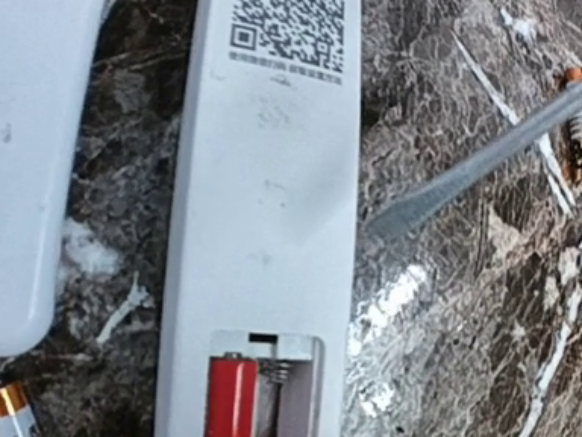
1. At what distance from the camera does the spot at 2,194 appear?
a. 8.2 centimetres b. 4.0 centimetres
a. 8.2 centimetres
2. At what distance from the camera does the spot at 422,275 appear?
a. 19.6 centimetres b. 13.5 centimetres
b. 13.5 centimetres
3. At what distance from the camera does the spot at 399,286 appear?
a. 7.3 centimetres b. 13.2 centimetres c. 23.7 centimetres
b. 13.2 centimetres
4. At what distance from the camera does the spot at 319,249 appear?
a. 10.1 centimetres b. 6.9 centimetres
a. 10.1 centimetres
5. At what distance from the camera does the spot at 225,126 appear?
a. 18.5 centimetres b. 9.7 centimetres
b. 9.7 centimetres
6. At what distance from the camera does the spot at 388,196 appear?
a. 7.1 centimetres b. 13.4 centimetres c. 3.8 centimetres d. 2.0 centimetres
b. 13.4 centimetres
